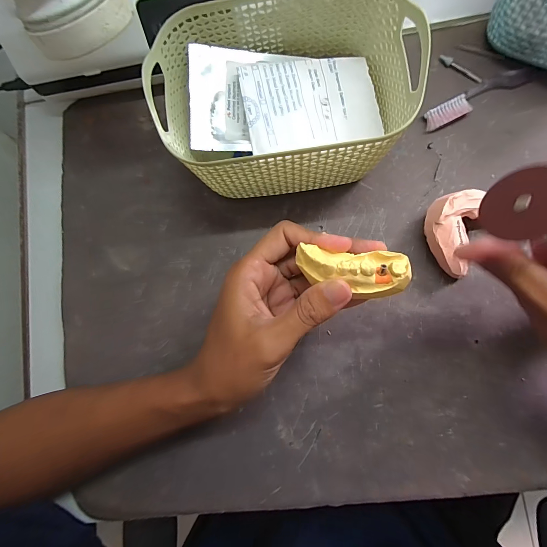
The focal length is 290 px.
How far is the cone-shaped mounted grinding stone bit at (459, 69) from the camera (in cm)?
25.8
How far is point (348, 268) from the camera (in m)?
0.163
